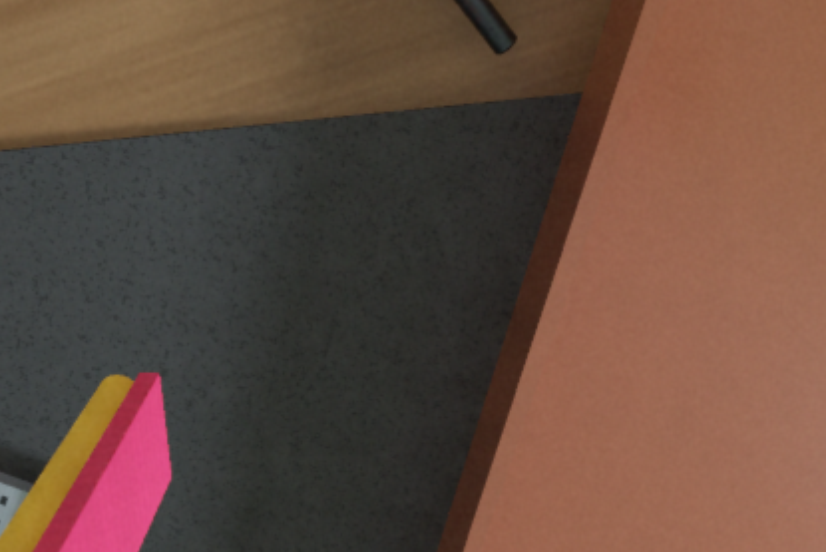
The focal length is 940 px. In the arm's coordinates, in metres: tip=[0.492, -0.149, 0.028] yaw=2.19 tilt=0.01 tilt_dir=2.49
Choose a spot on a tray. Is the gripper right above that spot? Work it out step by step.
Tray: pixel (803, 236)
Going straight down, the gripper lands at: (506, 202)
Offset right in the image: about 0.055 m
Offset up in the image: about -0.004 m
Image right, in the arm's axes = (cos(yaw), sin(yaw)) = (cos(2.19), sin(2.19)) = (-0.580, 0.814)
Image up, in the arm's axes = (-sin(yaw), cos(yaw)) = (-0.814, -0.580)
Move = offset right * image right + offset up * image up = 0.055 * (-0.580, 0.814) + (-0.004) * (-0.814, -0.580) = (-0.029, 0.047) m
Goal = tip + move = (0.492, -0.149) + (-0.029, 0.047) = (0.463, -0.102) m
Distance to move = sqrt((-0.029)^2 + 0.047^2) = 0.055 m
Lined up (within 0.02 m)? 0.055 >= 0.02, so no
